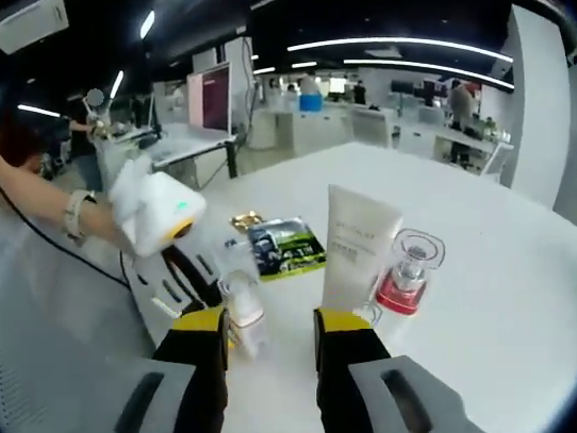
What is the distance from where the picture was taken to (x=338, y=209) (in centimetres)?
16.6

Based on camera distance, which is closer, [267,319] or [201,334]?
[201,334]

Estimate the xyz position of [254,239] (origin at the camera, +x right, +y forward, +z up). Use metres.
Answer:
(-0.063, 0.422, -0.044)

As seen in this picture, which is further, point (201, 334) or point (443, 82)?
point (443, 82)

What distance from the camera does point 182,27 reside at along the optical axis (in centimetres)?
54.6

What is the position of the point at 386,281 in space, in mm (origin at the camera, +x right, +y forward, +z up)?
(73, 151, -48)

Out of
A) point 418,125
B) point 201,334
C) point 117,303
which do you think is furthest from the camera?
point 418,125

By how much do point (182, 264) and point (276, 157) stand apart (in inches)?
130.46

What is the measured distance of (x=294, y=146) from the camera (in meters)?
3.155

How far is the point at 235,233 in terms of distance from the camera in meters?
0.446

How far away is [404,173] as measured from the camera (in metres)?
0.732

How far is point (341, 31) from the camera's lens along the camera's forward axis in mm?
3396

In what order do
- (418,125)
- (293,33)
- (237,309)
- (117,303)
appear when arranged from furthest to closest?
1. (293,33)
2. (418,125)
3. (117,303)
4. (237,309)

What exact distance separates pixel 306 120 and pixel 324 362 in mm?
3034

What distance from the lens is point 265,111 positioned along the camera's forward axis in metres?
3.417

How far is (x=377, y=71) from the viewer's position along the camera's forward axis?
403.8 cm

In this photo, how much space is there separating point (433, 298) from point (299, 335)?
0.210 metres

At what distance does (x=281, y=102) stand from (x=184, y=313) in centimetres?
363.2

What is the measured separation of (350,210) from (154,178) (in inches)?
6.11

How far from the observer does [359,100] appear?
4460mm

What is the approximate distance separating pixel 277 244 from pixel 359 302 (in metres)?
0.254

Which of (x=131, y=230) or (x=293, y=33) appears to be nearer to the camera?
(x=131, y=230)

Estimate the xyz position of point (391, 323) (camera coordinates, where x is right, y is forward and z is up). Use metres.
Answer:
(0.079, 0.145, -0.081)
